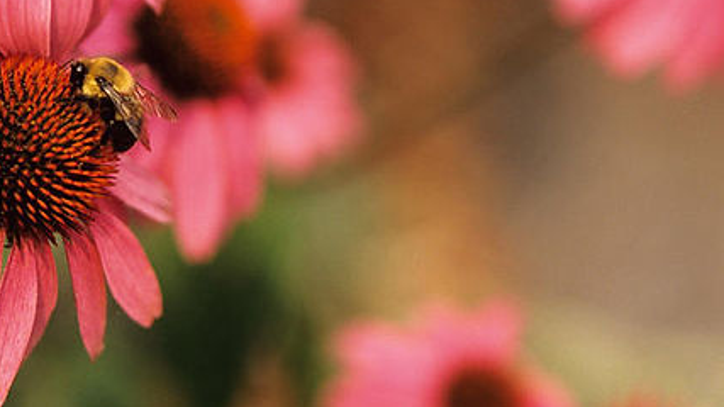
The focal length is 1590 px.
[request] How wide do my fingers need to spread to hold the bumblebee at (x=117, y=100)? Answer in a sentence.
[reply] It's about 0.8 cm across.
[request] Tell me the distance between the echinacea flower at (x=199, y=97) and the pink petal at (x=9, y=331). Tell me briefly.
[reply] Approximately 14.1 cm.
[request] Give me a length estimate for the bumblebee at (x=117, y=100). Tell me briefly.
[reply] Probably 1.8 cm.
[request] the depth at the echinacea flower at (x=199, y=97)? Tell me briefly.
[reply] 36.9 cm or so.
